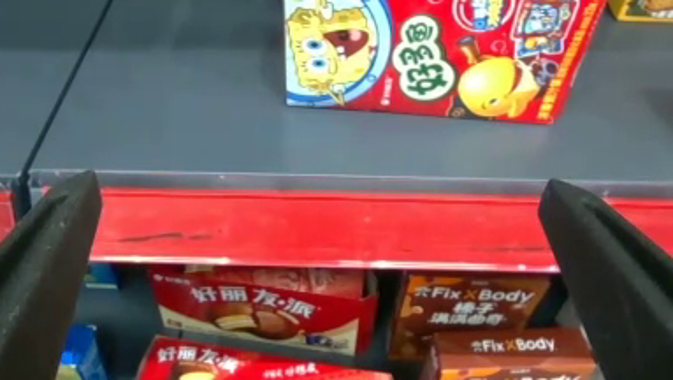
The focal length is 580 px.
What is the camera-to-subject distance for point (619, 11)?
44.9 centimetres

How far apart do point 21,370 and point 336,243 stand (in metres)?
0.256

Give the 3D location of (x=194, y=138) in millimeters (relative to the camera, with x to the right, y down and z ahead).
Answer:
(-81, -30, 318)

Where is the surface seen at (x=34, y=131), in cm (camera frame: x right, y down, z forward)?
(-17.3, -3.4, 31.3)

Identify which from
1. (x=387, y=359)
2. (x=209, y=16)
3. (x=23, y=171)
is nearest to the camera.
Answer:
(x=23, y=171)

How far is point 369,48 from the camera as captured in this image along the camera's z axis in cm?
32.1

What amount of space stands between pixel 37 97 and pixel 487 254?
281 mm

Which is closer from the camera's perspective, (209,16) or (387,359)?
(209,16)

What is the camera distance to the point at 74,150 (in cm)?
30.3

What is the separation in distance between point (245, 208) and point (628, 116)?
0.235 m

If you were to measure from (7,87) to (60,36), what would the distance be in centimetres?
6.0

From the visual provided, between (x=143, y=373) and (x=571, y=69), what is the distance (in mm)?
528

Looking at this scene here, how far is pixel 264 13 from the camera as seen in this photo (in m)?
0.416

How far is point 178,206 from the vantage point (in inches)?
12.21

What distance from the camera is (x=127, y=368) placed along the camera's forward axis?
2.415 ft

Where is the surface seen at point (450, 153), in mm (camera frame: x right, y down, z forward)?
(62, -20, 328)

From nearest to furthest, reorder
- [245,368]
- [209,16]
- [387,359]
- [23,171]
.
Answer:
[23,171], [209,16], [245,368], [387,359]

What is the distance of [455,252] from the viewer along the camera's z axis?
1.092 feet

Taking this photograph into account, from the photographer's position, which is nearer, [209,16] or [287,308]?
[209,16]

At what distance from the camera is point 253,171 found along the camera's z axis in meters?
0.306

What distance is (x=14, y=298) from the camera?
81 millimetres

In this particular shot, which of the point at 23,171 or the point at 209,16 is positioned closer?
the point at 23,171
